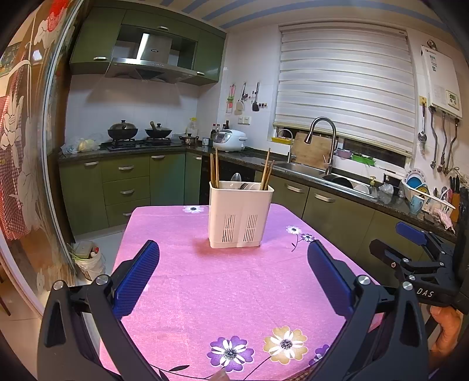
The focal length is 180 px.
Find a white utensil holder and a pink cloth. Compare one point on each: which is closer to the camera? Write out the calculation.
White utensil holder: at (238, 213), depth ≈ 40.7 cm
Pink cloth: at (204, 294), depth ≈ 29.2 cm
Comparison: 29.2 < 40.7
Answer: pink cloth
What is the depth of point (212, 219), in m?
0.41
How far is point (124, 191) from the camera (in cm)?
142.0
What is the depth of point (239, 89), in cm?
185.5
